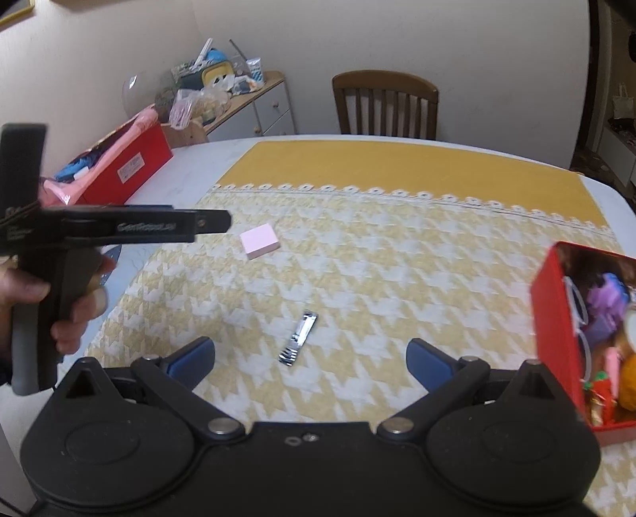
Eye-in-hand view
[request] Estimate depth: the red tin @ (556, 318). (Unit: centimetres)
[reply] 18.1 cm, roughly.
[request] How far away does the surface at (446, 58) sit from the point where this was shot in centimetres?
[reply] It's 79.7 cm away.
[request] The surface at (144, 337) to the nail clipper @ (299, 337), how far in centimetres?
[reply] About 18.5 cm, straight-line.
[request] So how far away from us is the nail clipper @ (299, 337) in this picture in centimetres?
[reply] I'd say 26.7 cm.
